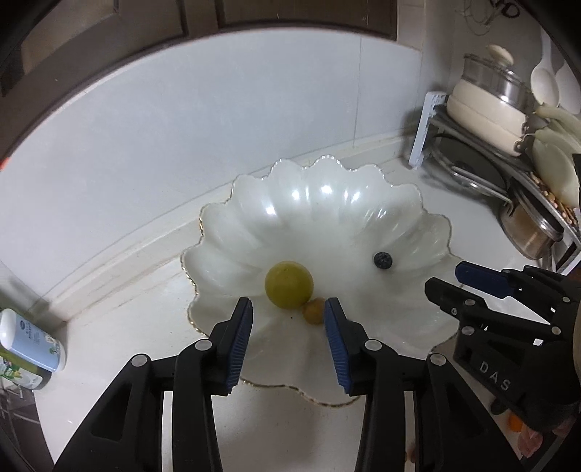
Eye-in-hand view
(1) Is the speckled yellow-brown round fruit at pixel (289,281) over 3.4cm across?
Solution: yep
(2) Toward the white scalloped bowl at pixel (325,217), how far does the speckled yellow-brown round fruit at pixel (289,281) need to go in each camera direction: left/right, up/down, forward/back? Answer in cm.
Solution: 5.0cm to the right / 7.1cm up / 9.8cm forward
